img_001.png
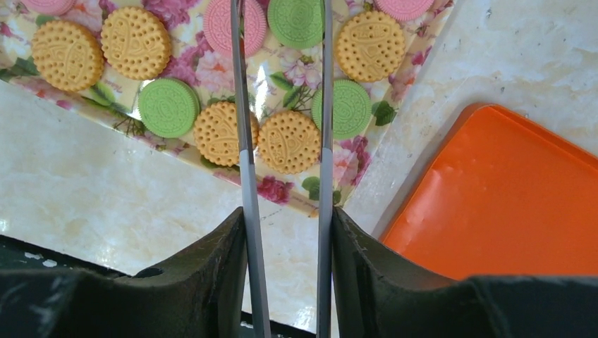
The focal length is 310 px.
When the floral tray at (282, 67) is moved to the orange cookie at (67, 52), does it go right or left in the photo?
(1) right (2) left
2
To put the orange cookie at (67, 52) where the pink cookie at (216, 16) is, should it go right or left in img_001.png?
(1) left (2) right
2
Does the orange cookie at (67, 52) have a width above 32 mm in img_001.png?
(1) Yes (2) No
1
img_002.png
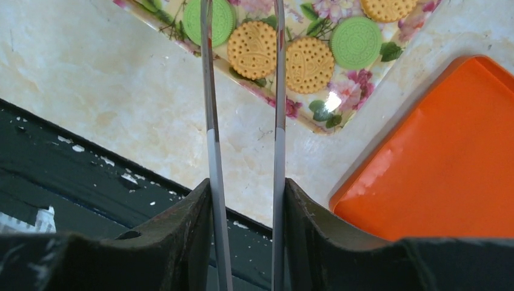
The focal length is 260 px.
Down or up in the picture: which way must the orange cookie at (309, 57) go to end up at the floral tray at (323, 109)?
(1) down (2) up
1
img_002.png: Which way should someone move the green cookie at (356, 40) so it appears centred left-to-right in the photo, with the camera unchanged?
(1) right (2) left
2
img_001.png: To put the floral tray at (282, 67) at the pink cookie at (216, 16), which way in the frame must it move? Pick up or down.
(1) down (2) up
2
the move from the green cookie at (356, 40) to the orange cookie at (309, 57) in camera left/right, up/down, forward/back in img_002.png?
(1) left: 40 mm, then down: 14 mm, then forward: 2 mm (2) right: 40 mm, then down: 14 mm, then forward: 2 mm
1
